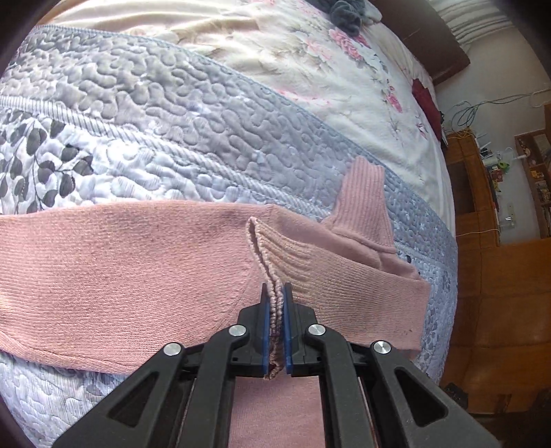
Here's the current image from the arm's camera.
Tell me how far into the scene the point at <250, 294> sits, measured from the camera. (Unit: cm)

17.4

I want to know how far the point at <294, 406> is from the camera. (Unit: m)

0.200

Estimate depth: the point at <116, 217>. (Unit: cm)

14.0

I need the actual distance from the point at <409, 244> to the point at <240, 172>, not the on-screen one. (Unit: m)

0.380

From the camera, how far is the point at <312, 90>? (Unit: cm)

31.3

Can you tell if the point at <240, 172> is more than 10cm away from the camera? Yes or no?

Yes.

